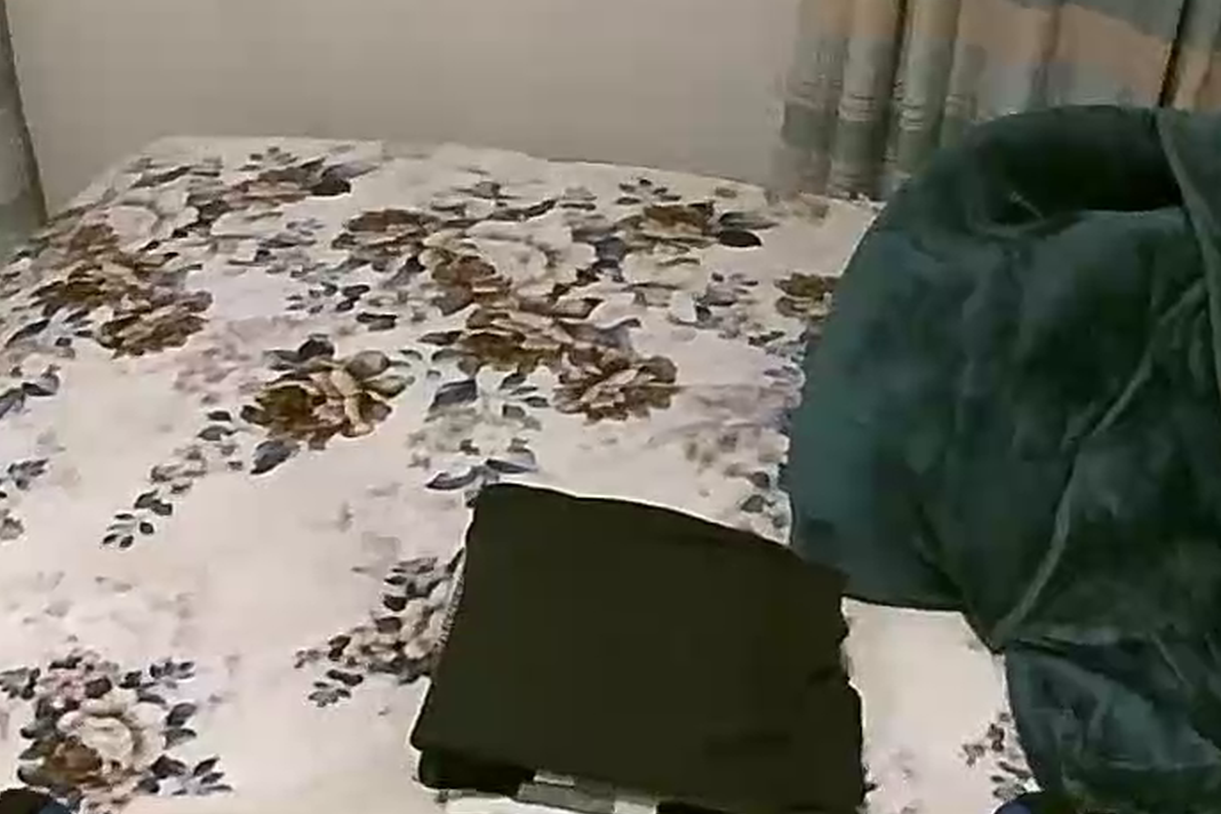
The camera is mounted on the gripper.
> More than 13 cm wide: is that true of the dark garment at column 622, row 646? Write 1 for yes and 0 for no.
1
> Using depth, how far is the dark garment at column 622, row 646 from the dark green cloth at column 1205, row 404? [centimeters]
59.0
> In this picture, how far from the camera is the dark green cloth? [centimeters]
86.9
